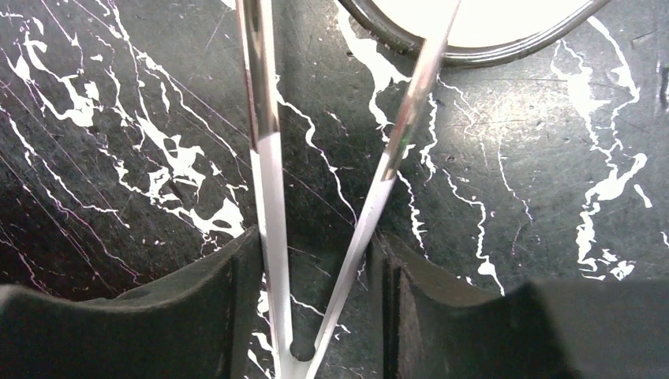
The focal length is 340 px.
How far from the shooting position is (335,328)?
0.185 meters

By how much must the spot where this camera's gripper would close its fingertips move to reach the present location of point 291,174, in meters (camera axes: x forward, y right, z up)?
(0.001, -0.011, 0.025)

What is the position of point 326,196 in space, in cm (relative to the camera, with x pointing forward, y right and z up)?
(15.2, -0.4, -0.1)

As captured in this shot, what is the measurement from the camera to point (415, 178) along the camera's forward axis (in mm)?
141

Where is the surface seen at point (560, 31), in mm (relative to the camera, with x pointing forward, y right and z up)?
(98, 65, 47)

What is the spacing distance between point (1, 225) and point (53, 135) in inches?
3.22

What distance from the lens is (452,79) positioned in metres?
0.123

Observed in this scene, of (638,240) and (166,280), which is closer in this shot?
(166,280)

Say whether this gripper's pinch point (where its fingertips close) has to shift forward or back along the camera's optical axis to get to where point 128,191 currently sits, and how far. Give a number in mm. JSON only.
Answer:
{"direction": "forward", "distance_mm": 22}

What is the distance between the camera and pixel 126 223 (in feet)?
0.591

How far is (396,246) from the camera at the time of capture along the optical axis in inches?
4.54

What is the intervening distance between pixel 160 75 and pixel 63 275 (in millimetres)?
152

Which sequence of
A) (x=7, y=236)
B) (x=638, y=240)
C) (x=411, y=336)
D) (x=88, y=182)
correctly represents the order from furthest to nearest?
(x=7, y=236) → (x=88, y=182) → (x=638, y=240) → (x=411, y=336)

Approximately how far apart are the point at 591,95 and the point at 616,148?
23 mm

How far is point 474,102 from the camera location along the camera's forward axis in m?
0.125

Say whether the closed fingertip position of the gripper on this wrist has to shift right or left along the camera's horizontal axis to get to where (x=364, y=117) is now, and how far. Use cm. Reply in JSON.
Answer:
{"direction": "right", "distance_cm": 2.0}

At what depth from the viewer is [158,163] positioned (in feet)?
0.527

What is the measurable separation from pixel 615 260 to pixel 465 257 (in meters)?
0.059

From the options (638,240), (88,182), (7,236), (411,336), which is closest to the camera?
(411,336)

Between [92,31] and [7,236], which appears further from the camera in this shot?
[7,236]

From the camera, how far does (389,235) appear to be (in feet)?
0.429

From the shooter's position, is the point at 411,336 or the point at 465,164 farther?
the point at 465,164

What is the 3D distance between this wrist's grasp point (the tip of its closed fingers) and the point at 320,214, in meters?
0.010

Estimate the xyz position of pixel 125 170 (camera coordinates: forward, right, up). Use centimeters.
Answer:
(16.6, -10.3, 1.1)

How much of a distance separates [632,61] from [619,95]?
0.43 inches

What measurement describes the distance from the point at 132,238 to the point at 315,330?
0.111 meters

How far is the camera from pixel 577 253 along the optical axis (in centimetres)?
14.2
